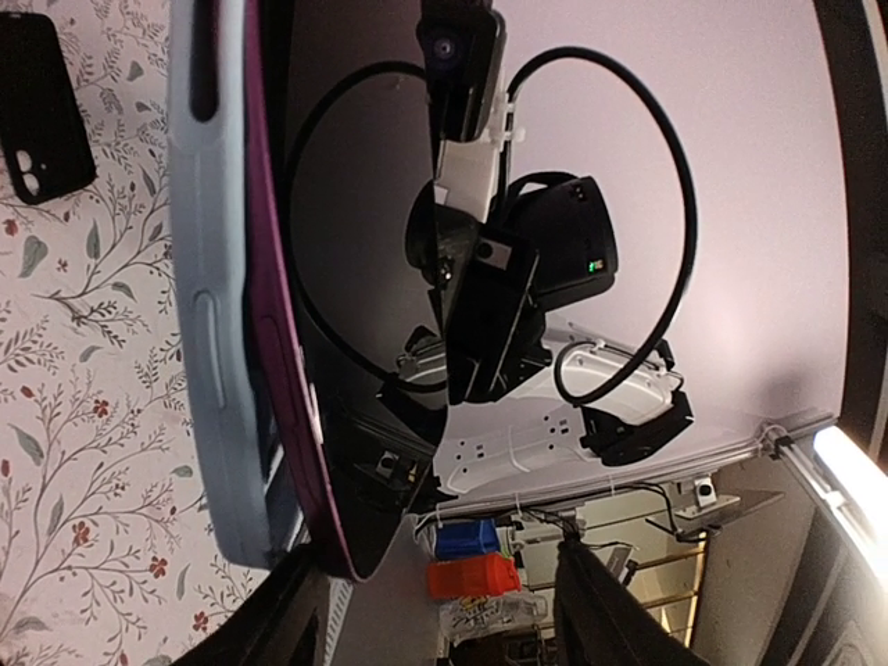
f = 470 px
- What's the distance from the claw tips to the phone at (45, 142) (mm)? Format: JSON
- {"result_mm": 362}
